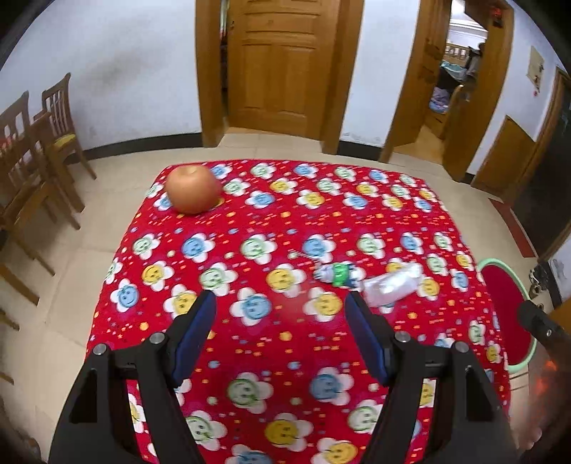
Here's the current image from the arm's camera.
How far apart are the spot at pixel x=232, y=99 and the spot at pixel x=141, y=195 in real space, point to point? Going straight from the spot at pixel x=232, y=99 to the spot at pixel x=141, y=195 covers 1.04m.
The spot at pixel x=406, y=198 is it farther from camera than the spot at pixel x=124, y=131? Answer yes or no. No.
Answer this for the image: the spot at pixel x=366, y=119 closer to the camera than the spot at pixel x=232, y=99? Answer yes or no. Yes.
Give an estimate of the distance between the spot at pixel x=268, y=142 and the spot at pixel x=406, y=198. The vector from the spot at pixel x=268, y=142 to the spot at pixel x=406, y=198 has a length of 1.39m.
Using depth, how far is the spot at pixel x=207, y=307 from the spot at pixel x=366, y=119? Straight-line distance, the spot at pixel x=207, y=307 to the spot at pixel x=366, y=119: 1.57m.
